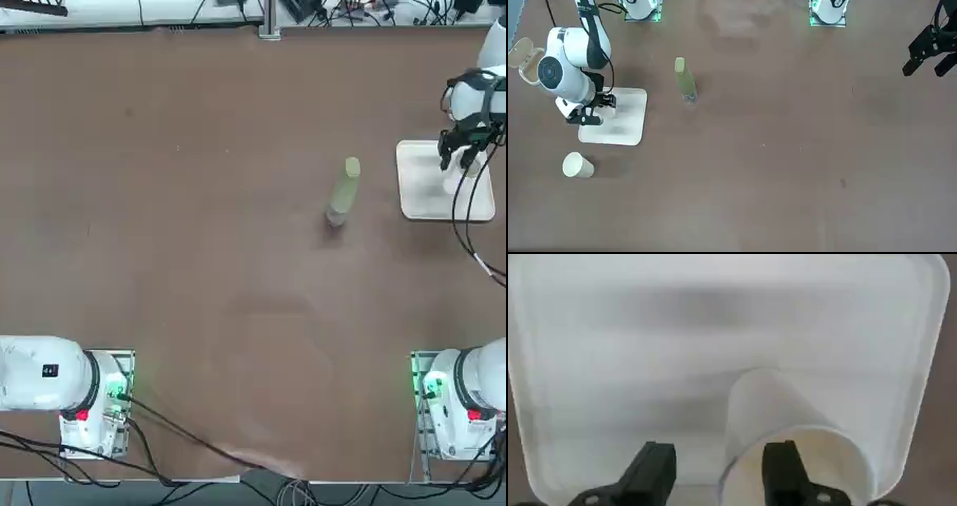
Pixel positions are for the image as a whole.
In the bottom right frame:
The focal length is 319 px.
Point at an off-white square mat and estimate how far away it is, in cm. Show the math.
Position in the image: (641, 318)
Opposite edges: (508, 362), (924, 386)
Apparent size = √((924 - 508)² + (386 - 362)²) = 417 px
Physical size ≈ 31.2 cm
Distance = focal length · physical size / apparent size = 319 · 31.2 / 417 = 23.9 cm
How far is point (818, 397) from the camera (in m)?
0.251
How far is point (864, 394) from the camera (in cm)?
25.4
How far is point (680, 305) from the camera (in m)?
0.218
